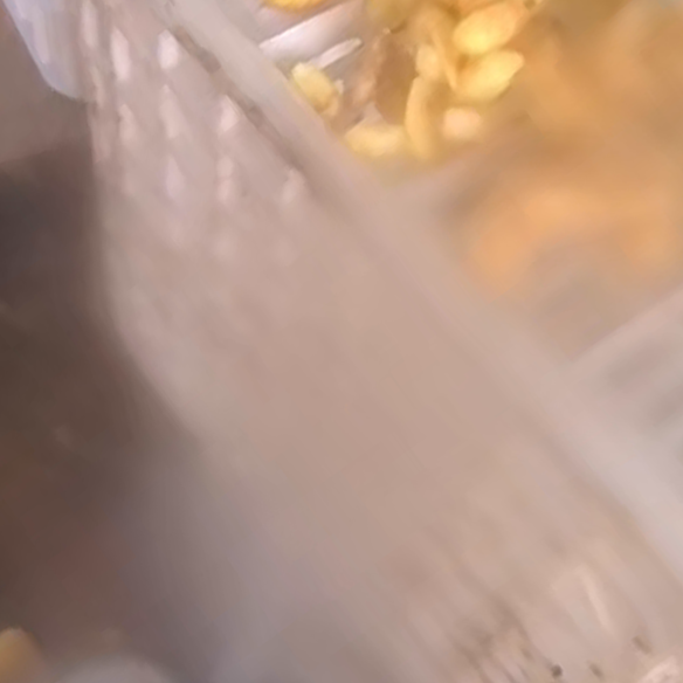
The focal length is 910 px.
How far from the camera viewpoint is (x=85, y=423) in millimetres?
903

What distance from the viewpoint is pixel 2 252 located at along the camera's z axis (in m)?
0.97

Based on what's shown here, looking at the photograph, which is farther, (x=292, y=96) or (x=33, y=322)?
(x=33, y=322)

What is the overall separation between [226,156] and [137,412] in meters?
0.57

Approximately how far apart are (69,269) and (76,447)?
196 mm

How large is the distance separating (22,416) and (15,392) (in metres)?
0.03

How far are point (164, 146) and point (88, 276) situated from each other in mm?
563

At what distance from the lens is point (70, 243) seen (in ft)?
3.21

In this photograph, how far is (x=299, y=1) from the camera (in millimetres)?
352

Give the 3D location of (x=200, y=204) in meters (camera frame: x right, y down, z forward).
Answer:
(-0.066, -0.063, 0.430)

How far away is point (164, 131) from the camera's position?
1.365ft

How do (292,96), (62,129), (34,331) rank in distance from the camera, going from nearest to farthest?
(292,96), (62,129), (34,331)

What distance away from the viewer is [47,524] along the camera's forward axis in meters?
0.84

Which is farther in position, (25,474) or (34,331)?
(34,331)

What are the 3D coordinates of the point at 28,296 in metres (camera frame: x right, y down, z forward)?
(-0.328, -0.046, 0.944)

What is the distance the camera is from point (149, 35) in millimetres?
390

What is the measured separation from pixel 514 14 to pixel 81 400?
685 mm

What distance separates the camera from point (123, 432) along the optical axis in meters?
0.91

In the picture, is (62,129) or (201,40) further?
(62,129)

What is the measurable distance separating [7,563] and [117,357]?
230mm

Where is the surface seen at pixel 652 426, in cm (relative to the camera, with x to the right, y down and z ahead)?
(9.5, 2.7, 28.5)

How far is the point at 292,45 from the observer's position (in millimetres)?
349

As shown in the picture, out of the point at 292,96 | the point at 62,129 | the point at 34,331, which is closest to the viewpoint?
the point at 292,96
